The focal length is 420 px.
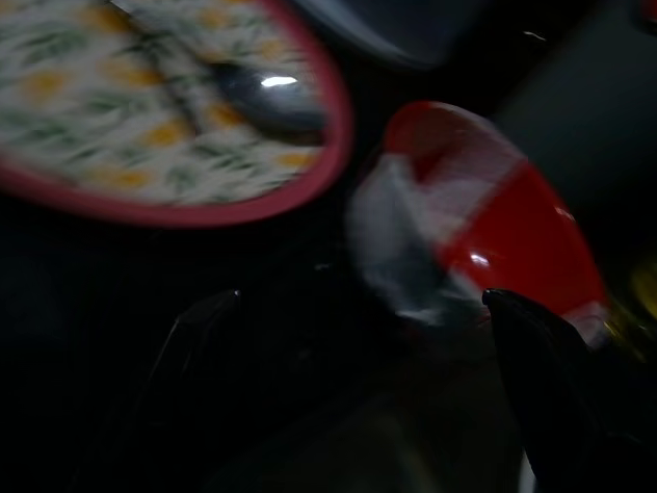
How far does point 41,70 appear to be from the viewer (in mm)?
156

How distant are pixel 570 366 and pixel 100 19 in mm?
226

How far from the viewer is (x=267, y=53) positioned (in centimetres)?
25.3

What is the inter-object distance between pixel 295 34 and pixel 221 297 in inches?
9.70

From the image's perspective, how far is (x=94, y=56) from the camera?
175 mm

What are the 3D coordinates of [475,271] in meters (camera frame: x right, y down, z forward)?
(0.092, 0.016, 0.260)

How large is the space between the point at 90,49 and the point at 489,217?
23.3cm

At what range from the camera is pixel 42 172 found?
134 millimetres

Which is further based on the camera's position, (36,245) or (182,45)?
(182,45)

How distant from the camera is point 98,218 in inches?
5.49

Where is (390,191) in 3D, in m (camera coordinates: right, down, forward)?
(0.028, -0.025, 0.191)

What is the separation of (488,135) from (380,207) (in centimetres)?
9.8

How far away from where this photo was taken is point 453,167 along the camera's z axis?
0.842 feet

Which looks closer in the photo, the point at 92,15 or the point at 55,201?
the point at 55,201

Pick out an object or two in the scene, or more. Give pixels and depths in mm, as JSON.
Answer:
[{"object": "pink-rimmed flowered plate", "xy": [122, 111], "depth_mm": 167}, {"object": "spoon", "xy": [255, 89], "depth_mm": 226}, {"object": "small bowl", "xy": [484, 232], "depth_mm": 269}]

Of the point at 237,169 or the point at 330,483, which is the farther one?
the point at 237,169

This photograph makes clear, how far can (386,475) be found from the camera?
160mm

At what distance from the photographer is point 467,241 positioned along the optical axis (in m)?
0.267
